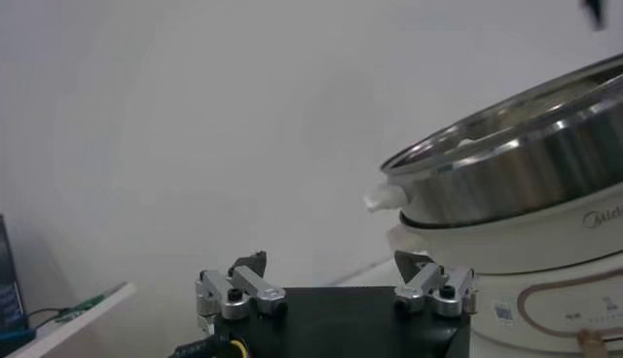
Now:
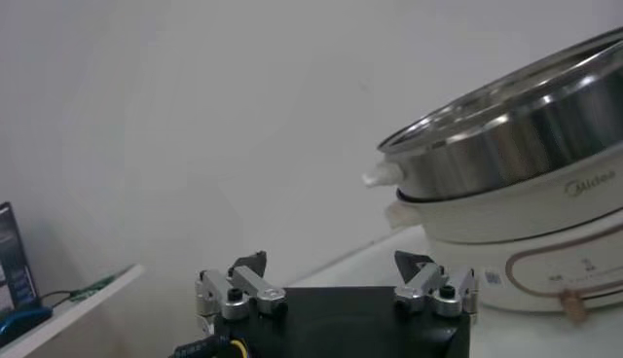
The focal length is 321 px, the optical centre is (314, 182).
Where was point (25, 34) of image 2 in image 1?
[30, 47]
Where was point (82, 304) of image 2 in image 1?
[69, 325]
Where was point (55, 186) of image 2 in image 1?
[51, 199]
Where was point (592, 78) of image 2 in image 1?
[609, 104]
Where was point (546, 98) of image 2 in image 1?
[560, 123]
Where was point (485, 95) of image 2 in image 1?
[492, 116]
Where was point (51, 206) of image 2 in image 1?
[45, 220]
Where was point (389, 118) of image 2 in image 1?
[393, 137]
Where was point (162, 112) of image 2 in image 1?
[162, 126]
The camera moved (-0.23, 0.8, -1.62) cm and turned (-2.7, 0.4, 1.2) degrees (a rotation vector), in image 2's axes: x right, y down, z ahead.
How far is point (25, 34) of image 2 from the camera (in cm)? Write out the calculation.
In image 1: (30, 47)
Lens distortion: small
Corrected for the turn = (30, 47) rotated by (2.7, -0.4, -1.2) degrees = (17, 34)
Parallax in x = 17 − 25 = -8 px, too small to triangulate
Depth by eye ≈ 66.3 cm
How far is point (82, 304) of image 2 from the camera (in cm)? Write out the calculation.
In image 1: (69, 325)
Lens distortion: small
Corrected for the turn = (69, 325) rotated by (2.7, -0.4, -1.2) degrees = (73, 313)
Parallax in x = 73 − 82 = -9 px, too small to triangulate
Depth by eye ≈ 47.8 cm
